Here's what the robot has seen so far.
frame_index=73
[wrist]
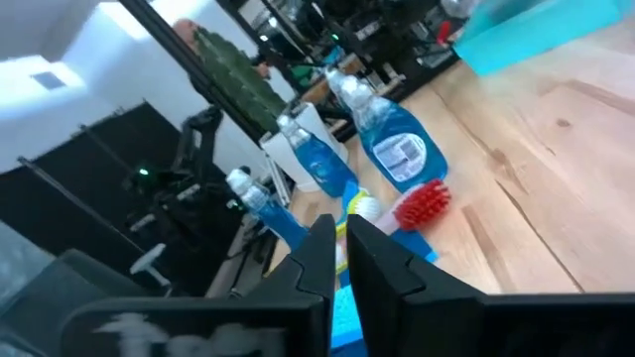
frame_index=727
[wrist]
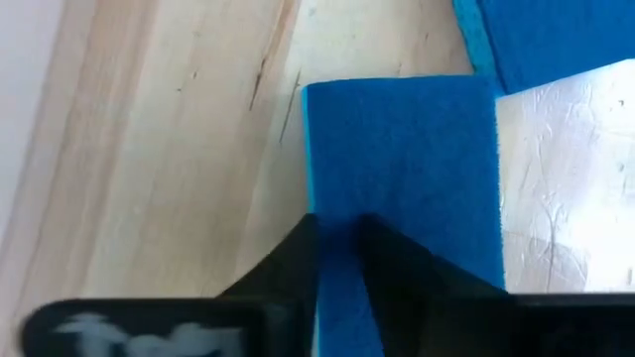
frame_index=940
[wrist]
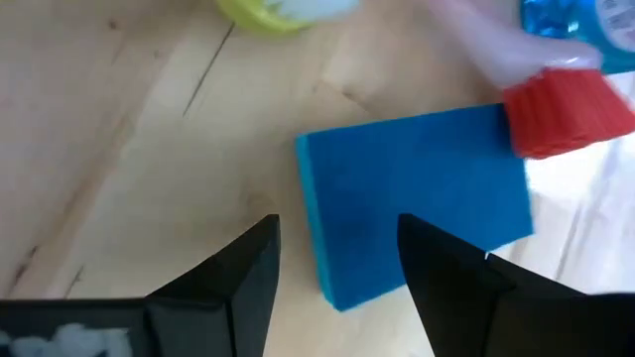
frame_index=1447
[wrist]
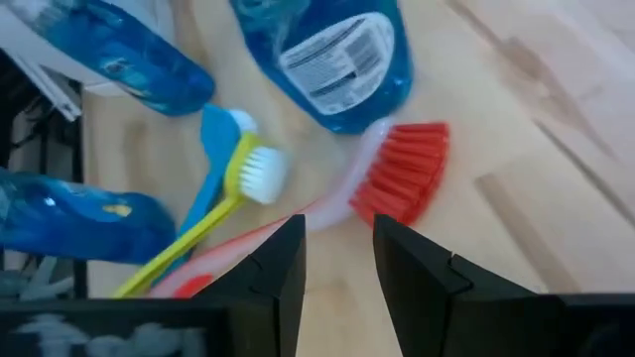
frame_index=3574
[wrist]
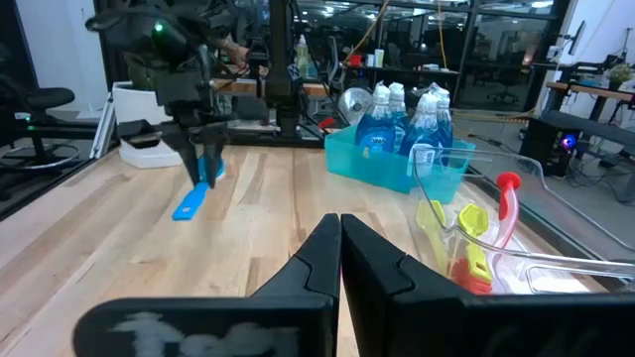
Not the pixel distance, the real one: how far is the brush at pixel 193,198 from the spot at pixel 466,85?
Roughly 4262 millimeters.
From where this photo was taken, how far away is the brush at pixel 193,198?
Roughly 484 millimeters.
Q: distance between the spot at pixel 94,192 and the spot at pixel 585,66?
Around 3956 millimeters.
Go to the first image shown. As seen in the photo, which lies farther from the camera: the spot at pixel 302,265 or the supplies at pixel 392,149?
The supplies at pixel 392,149 is farther.
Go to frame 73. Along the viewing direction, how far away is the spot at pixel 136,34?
2867 millimeters from the camera.
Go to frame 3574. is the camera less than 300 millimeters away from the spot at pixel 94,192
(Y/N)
N
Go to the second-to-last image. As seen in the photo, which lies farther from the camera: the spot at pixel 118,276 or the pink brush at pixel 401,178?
The spot at pixel 118,276 sits farther back.
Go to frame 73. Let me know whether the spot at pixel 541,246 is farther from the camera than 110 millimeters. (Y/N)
Y
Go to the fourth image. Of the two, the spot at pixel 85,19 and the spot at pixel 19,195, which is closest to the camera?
The spot at pixel 19,195 is nearer the lens.
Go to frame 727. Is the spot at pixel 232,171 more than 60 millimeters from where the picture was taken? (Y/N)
Y
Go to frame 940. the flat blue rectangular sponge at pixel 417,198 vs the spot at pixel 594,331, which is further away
I think the flat blue rectangular sponge at pixel 417,198.
